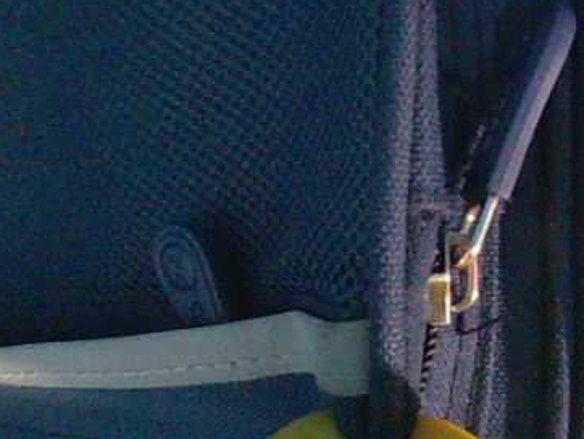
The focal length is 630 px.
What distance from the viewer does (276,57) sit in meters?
0.087

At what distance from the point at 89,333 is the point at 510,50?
86 millimetres

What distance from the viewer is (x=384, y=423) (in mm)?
79

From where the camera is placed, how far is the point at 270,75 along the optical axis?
0.088 m

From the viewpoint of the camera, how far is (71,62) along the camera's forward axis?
0.107 meters

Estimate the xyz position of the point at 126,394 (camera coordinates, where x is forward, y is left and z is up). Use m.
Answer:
(0.112, 0.028, -0.030)

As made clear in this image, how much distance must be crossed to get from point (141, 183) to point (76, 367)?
0.037 m

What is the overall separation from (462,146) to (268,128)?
27mm

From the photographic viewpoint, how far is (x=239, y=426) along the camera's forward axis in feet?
0.335

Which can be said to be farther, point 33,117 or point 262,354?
point 33,117

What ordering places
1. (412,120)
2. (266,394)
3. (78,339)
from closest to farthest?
1. (412,120)
2. (266,394)
3. (78,339)

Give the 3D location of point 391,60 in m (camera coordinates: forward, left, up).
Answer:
(0.074, -0.012, 0.019)

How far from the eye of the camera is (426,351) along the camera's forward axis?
0.281 ft

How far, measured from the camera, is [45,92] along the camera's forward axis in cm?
11.2

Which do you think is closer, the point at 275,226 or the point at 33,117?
the point at 275,226

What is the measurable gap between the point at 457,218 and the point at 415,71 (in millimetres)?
21

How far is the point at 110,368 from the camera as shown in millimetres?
111

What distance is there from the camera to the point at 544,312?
0.311 ft

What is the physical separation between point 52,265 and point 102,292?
13 mm

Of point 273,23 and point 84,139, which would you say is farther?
point 84,139

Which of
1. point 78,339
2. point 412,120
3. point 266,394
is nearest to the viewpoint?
point 412,120

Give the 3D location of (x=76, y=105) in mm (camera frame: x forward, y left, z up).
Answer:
(108, 35, 19)
